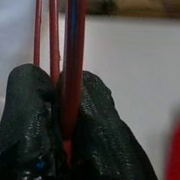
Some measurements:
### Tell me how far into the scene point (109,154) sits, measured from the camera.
Around 6.5 cm.

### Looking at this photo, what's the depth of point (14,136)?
Estimated at 6.2 cm.

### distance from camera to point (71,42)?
Around 6.4 cm.

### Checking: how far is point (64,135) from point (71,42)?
Somewhere around 2.2 cm.

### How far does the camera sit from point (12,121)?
The depth is 6.5 cm.

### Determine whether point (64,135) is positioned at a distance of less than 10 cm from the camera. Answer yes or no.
yes

